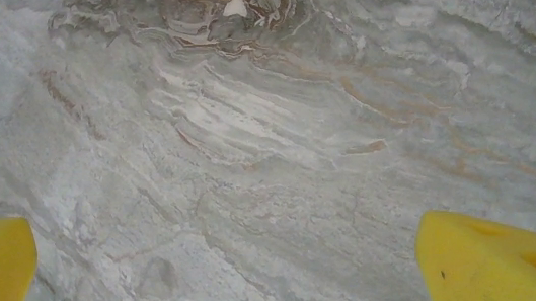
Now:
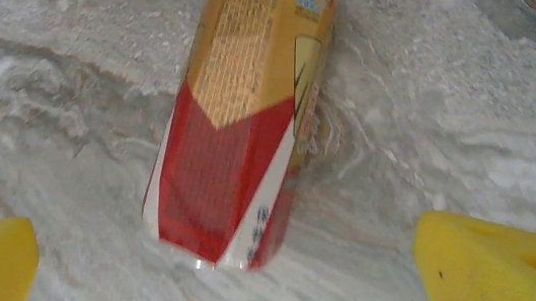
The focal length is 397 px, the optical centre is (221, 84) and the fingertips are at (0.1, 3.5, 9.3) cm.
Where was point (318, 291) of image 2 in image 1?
[274, 116]
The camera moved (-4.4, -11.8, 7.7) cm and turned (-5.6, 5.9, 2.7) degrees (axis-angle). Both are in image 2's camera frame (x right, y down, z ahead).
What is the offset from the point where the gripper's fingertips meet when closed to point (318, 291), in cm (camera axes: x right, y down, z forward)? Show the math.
Same point in image 1: (274, 116)
Lens distortion: small
Without the rotation = (274, 116) rotated by (5.6, -5.9, -2.7) degrees = (233, 75)
Parallax in y = 75 - 291 = -216 px
Pixels from centre = 75 - 84 = -9 px
Depth = (focal length × move down - pixels from centre × move ahead) / parallax = (397 × (-11.8) - (-9) × 7.7) / (-216) = (-4684.6 - (-69.3)) / (-216) = -4615.3 / (-216) = 21.4 cm
Right of the camera = (x - centre x) × depth / focal length = (318 - 221) × 21.4 / 397 = 5.2 cm
Down from the camera = (y - centre y) × depth / focal length = (291 - 84) × 21.4 / 397 = 11.2 cm
Offset = (right, down, depth) - fingertips = (5.2, 11.2, 21.4) - (0.1, 3.5, 9.3) = (5.1, 7.7, 12.1) cm
Between the fingers? no
